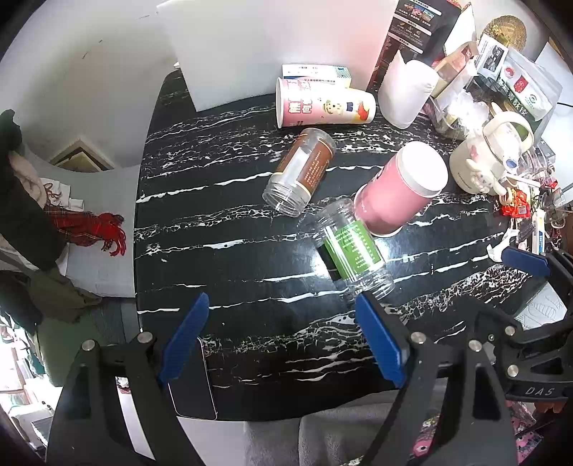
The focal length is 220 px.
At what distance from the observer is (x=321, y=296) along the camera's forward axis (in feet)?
0.935

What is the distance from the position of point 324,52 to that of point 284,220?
0.300 meters

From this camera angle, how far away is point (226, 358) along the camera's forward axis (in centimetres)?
26.4

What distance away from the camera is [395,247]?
300 mm

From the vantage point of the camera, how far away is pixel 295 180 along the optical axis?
0.869 feet

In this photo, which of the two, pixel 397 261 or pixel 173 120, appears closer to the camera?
pixel 397 261

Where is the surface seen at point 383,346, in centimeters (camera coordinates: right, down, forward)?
(4.2, 4.9, 7.6)

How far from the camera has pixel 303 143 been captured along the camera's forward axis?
280mm

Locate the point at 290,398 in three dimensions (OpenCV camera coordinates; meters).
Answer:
(0.011, 0.240, 0.246)

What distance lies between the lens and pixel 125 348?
63mm

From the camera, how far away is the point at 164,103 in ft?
1.293

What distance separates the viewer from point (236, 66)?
0.984ft

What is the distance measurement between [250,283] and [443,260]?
0.312 metres

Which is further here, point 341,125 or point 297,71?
point 341,125

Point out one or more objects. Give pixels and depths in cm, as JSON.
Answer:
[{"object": "black marble table", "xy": [229, 222], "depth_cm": 31.5}, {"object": "green label", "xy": [353, 251], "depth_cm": 24.3}, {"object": "brown label", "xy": [315, 166], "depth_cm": 27.6}, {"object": "phone", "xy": [192, 384], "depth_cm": 24.5}, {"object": "pink paper cup", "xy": [401, 186], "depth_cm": 19.9}]

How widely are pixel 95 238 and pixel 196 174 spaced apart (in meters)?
0.591

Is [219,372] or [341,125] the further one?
[341,125]

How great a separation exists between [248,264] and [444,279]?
0.317 meters
